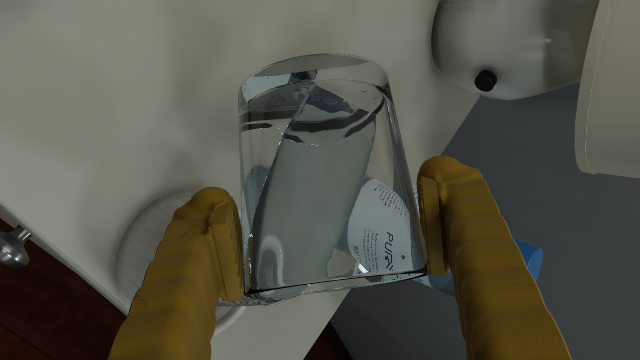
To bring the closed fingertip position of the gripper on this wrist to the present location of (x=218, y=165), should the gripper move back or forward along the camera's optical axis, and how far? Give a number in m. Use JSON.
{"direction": "forward", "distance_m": 0.069}

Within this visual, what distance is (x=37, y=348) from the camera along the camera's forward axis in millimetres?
1172

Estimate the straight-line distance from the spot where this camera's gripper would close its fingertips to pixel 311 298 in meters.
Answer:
0.196

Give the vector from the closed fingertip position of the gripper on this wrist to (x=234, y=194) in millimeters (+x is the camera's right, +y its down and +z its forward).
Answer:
(-56, -8, 85)

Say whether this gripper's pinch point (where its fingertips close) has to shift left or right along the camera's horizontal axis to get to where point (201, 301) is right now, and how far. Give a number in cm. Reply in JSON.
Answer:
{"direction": "left", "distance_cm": 4.1}

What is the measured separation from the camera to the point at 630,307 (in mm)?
842

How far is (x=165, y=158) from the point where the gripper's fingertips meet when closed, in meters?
0.097

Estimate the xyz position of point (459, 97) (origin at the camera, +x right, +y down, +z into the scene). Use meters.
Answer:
(0.140, -0.083, 0.530)

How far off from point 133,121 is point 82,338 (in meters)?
1.183

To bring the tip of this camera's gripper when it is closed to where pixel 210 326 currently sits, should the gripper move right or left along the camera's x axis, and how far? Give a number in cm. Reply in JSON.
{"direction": "left", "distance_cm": 4.0}

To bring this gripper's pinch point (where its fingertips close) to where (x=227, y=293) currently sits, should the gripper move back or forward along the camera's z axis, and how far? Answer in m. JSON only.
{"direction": "back", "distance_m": 0.029}

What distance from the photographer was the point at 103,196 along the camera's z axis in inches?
9.84

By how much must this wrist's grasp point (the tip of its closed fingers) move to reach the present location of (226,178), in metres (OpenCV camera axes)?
(-0.059, -0.018, 0.076)

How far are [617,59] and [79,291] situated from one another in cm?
120.7

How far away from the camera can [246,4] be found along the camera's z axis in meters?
0.287

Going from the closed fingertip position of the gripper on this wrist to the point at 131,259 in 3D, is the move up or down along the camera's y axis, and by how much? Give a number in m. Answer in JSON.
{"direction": "down", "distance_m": 0.021}

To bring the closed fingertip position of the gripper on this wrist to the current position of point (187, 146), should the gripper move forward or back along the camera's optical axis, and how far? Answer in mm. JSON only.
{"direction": "forward", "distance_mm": 48}

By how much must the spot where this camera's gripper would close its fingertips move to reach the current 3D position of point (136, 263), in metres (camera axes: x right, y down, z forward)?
(-0.092, 0.023, 0.020)

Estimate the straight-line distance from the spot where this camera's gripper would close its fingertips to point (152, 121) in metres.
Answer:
0.102

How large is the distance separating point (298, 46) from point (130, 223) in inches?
5.80
